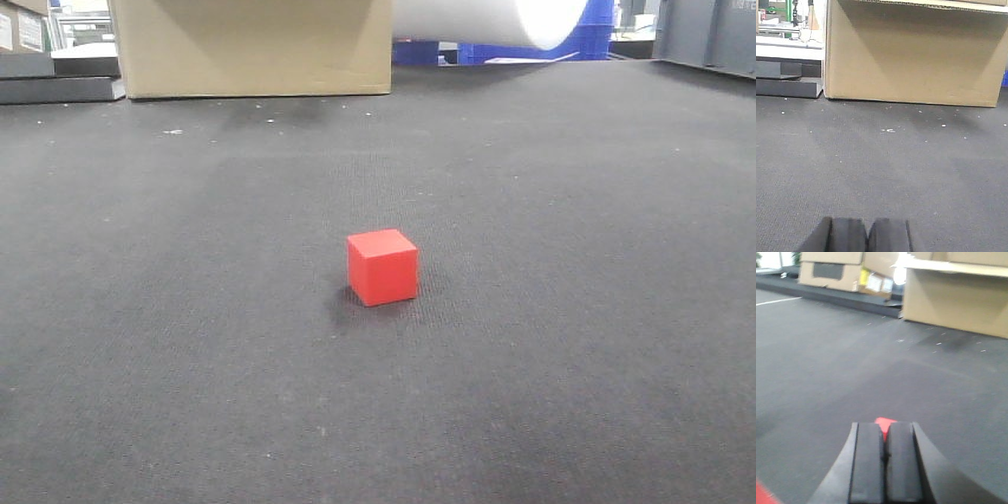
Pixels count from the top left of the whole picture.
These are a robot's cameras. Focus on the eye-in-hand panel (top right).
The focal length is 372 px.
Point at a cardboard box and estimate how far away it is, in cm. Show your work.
Location: (918, 51)
Opposite edges: (824, 53), (1007, 53)
Span in pixels = 1007 - 824 = 183 px
Physical span ~ 45.0 cm
Distance from the camera = focal length * physical span / span in pixels = 372 * 45.0 / 183 = 91.5 cm
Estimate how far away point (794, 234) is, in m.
0.366
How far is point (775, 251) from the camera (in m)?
0.337
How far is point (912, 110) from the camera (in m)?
0.874
